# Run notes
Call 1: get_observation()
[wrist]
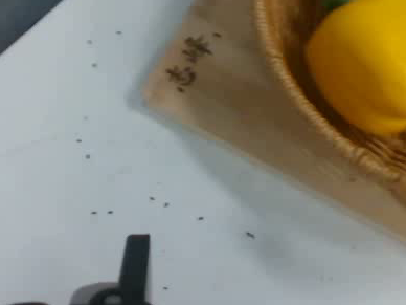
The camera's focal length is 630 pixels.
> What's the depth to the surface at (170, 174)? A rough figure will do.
0.41 m
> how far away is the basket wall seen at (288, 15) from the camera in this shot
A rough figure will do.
0.40 m
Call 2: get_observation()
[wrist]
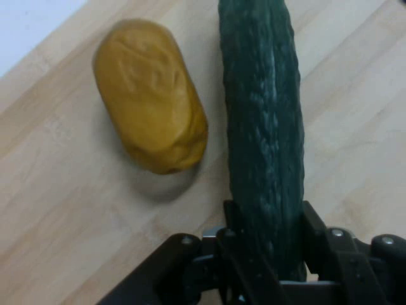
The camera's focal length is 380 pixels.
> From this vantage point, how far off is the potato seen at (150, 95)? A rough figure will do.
0.19 m
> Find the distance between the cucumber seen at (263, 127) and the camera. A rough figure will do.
0.15 m
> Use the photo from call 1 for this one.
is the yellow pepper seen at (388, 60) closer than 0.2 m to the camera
no
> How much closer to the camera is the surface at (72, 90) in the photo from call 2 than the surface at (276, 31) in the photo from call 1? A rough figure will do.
0.14 m
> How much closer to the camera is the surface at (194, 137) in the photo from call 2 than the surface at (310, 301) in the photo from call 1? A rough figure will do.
0.19 m
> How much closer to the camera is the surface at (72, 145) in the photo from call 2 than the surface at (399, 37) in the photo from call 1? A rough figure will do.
0.11 m
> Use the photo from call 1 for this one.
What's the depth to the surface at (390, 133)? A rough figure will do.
0.38 m
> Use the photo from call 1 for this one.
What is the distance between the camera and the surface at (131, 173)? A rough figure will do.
0.41 m
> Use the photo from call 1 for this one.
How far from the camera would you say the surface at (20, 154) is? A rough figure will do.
0.42 m
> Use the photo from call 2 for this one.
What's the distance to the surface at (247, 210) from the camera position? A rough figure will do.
0.15 m
